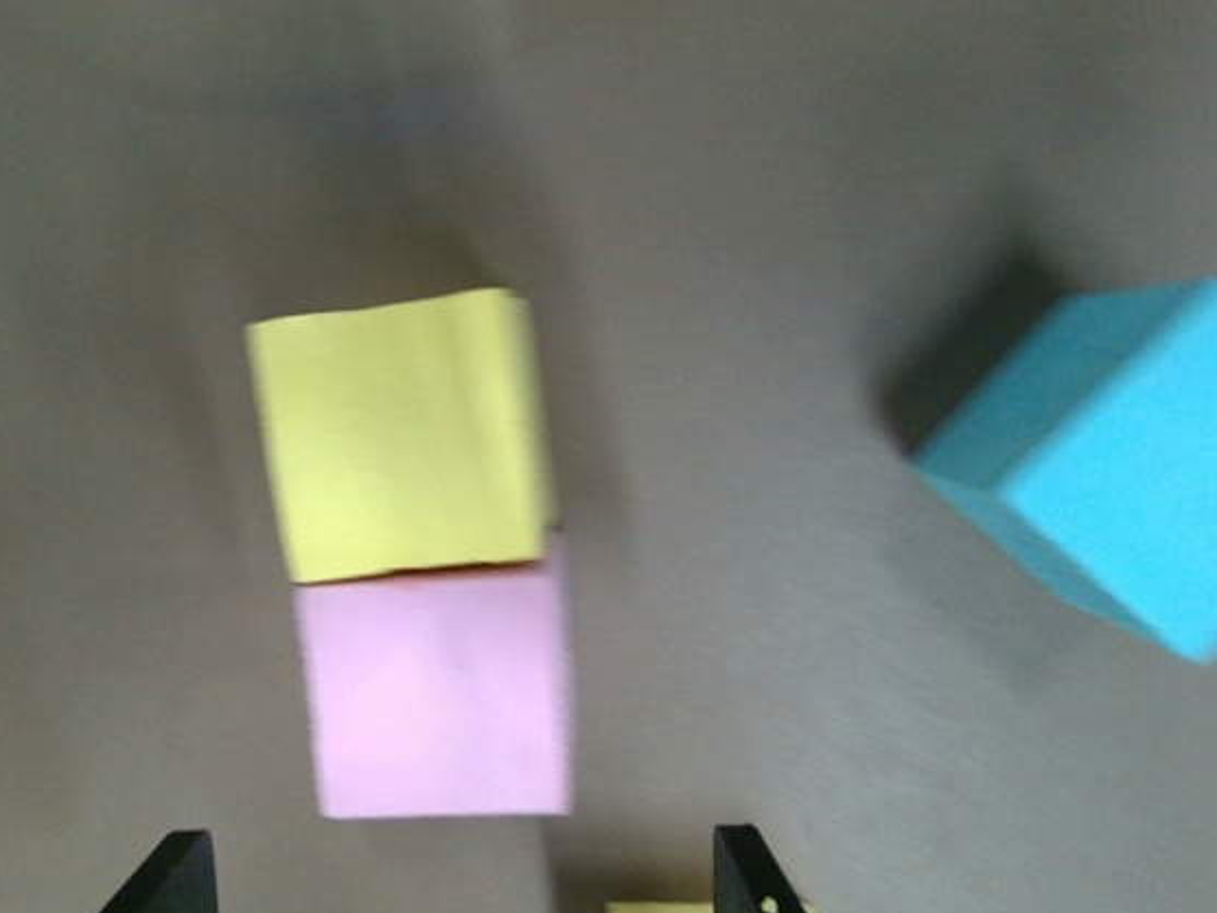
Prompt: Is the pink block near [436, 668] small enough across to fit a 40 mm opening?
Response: No.

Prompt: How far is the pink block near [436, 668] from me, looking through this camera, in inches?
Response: About 7.8 in.

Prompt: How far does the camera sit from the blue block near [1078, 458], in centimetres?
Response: About 18.0 cm.

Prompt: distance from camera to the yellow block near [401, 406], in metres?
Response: About 0.191 m.

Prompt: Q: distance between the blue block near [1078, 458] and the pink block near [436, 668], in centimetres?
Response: About 14.8 cm.

